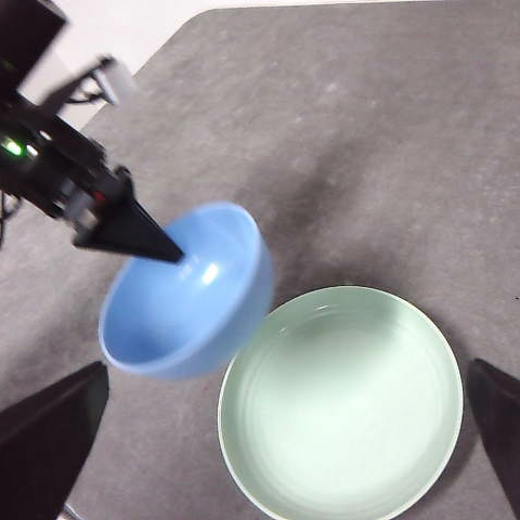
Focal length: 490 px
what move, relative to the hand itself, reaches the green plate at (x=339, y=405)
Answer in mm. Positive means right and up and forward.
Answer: (+43, -186, +227)
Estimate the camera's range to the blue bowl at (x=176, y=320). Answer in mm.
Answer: 415
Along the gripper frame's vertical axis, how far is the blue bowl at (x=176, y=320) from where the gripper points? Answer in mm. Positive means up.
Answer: -127
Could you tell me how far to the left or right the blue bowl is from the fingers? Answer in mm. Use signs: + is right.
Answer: -95
